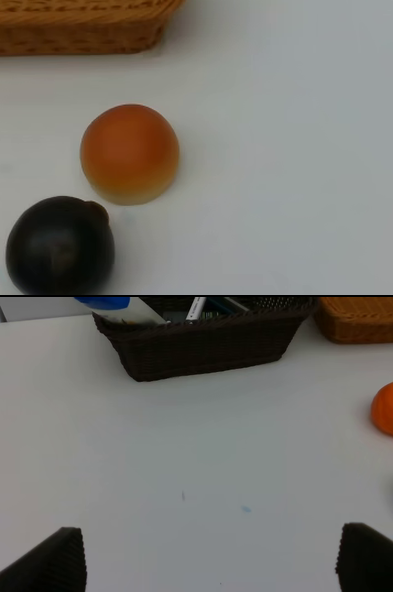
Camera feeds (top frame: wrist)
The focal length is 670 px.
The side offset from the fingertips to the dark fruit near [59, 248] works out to 0.072 m left.
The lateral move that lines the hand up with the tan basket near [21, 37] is 0.128 m left.
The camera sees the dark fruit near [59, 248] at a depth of 0.371 m.
